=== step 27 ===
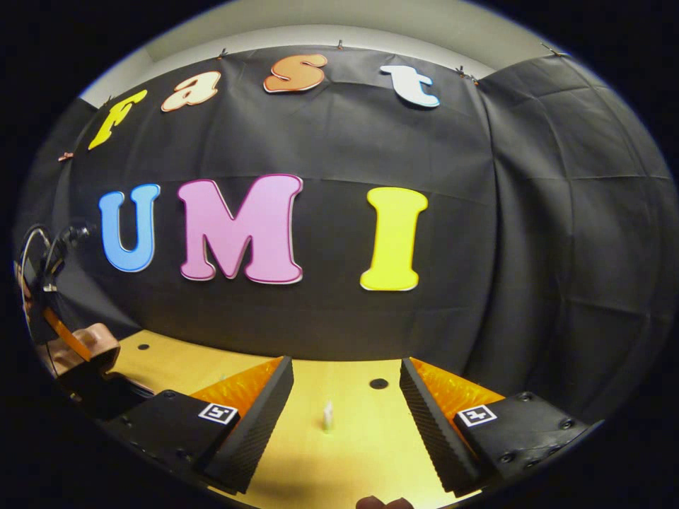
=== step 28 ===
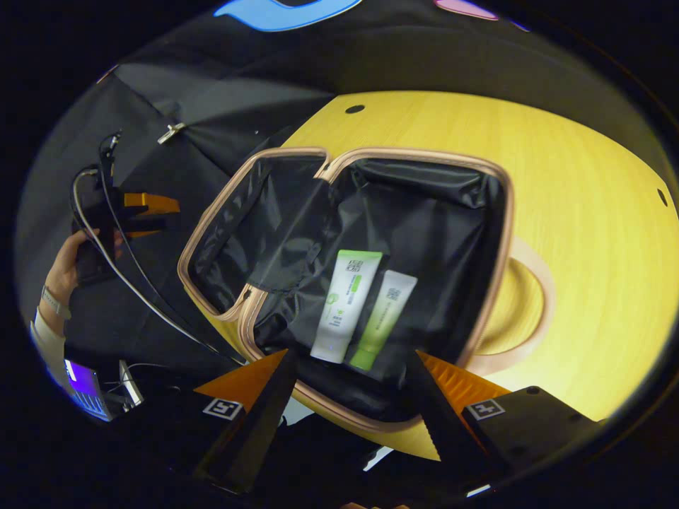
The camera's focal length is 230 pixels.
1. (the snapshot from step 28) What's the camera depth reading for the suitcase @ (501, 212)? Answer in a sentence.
Judging by eye, the suitcase @ (501, 212) is 173 mm from the camera.
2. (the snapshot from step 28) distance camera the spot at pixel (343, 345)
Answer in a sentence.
The spot at pixel (343, 345) has a depth from the camera of 212 mm.
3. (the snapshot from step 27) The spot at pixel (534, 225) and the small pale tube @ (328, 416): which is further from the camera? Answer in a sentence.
Between the spot at pixel (534, 225) and the small pale tube @ (328, 416), the object deeper in the scene is the spot at pixel (534, 225).
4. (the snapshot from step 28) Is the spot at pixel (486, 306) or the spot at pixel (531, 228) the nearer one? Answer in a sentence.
Of the spot at pixel (486, 306) and the spot at pixel (531, 228), the one in front from the camera's view is the spot at pixel (486, 306).
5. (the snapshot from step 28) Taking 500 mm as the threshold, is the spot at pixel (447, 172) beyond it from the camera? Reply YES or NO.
NO
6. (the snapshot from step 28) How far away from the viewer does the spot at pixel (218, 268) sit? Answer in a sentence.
The camera is separated from the spot at pixel (218, 268) by 329 mm.
